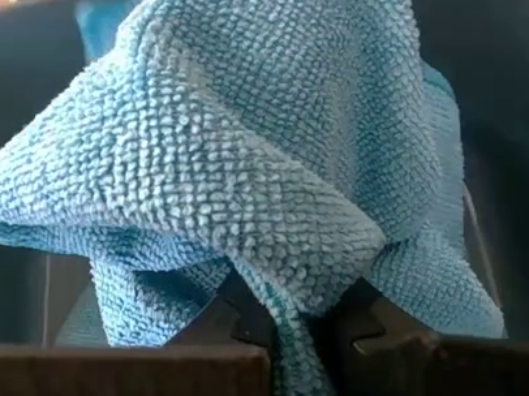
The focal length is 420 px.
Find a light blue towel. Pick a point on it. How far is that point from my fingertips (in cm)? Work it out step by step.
Where the fingertips would meet: at (285, 264), depth ≈ 11.0 cm
Light blue towel: at (245, 147), depth ≈ 7.8 cm
Ahead = object depth − fingertip depth = 7.8 − 11.0 = -3.2 cm
Right of the fingertips ≈ -1.0 cm
Down from the fingertips ≈ -2.7 cm
Straight-line distance = √(ahead² + right² + down²) = √((-3.2)² + (-1.0)² + (-2.7)²) = 4.3 cm
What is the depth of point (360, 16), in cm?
9.9
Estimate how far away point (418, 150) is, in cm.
10.0
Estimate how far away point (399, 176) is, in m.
0.100
